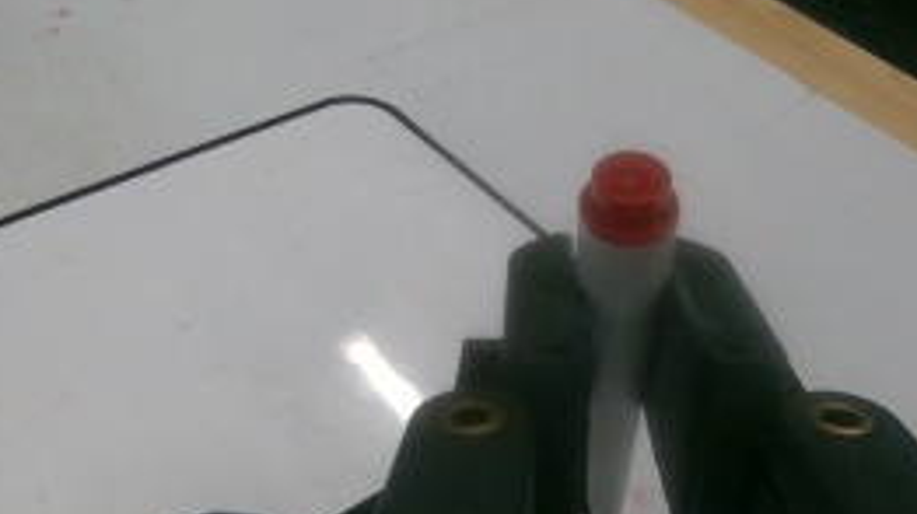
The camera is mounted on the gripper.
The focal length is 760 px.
Input: Tell me the width of the red cap at x=628, y=201 in the real world. Give it in centimeters. Digits only.
Output: 1.1
Input: How far away from the viewer does the red cap at x=628, y=201 sit in centimeters? Digits only.
Output: 8.5
